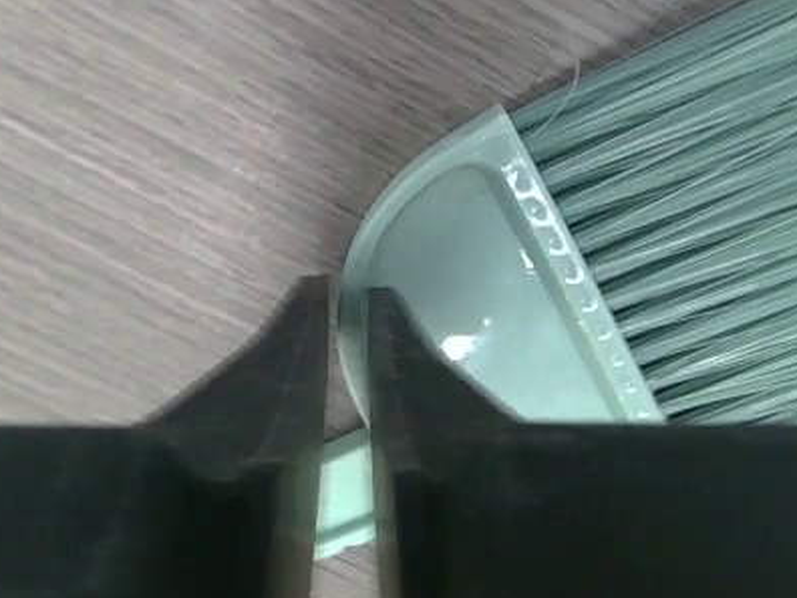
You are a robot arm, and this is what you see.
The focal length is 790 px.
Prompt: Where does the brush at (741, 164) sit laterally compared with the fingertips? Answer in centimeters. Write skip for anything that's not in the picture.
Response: right 7.1

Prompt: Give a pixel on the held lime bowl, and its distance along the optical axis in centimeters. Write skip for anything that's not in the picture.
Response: skip

